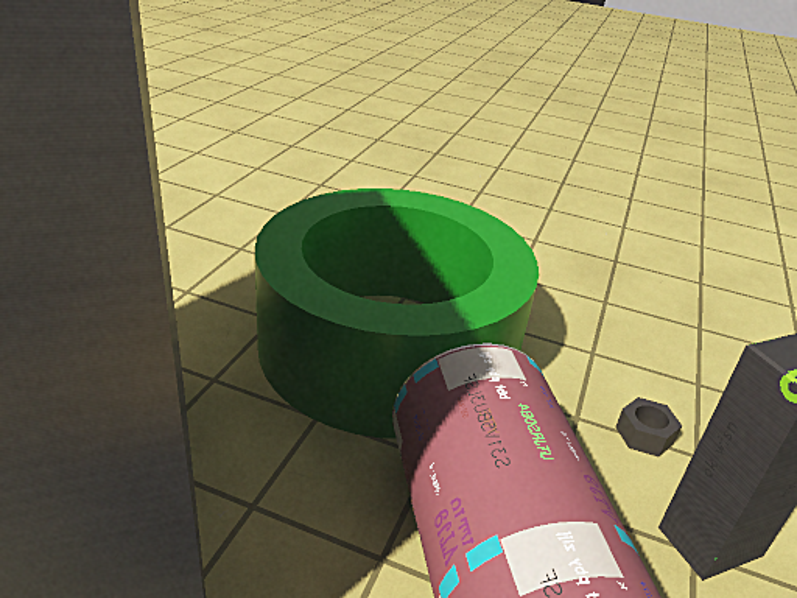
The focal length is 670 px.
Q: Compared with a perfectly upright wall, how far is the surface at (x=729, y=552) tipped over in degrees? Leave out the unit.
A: 0
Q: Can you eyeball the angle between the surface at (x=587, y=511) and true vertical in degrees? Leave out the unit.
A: 71
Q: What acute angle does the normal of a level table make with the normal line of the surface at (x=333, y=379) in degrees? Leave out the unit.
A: 90
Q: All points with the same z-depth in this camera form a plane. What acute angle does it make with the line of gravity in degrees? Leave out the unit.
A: 34
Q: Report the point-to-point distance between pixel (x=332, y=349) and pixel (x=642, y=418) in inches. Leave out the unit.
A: 5
